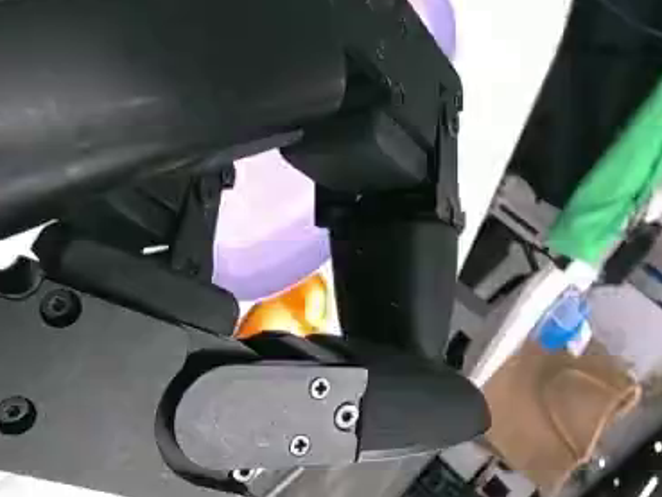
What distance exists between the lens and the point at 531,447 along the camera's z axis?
1.332 metres

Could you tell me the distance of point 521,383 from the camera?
139.2 centimetres

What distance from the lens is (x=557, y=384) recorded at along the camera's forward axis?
1.371 meters

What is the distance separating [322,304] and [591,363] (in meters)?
1.051

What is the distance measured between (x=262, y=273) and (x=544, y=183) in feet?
2.018

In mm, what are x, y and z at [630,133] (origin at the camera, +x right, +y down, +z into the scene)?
(347, -133, 817)

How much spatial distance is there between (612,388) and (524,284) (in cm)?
41.7

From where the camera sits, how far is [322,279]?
50.7cm

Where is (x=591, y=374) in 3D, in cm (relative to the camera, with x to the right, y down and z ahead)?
(51.7, 25.1, 137.4)

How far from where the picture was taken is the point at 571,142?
883 mm

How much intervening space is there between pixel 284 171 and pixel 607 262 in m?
1.442

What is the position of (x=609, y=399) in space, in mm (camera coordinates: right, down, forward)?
(540, 294, 1337)

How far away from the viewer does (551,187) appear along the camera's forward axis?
3.077ft

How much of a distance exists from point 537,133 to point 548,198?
0.305 feet

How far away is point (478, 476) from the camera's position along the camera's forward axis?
570.5cm

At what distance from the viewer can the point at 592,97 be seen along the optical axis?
2.737ft

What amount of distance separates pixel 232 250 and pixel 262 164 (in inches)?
2.20

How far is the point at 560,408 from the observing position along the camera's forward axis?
4.420ft
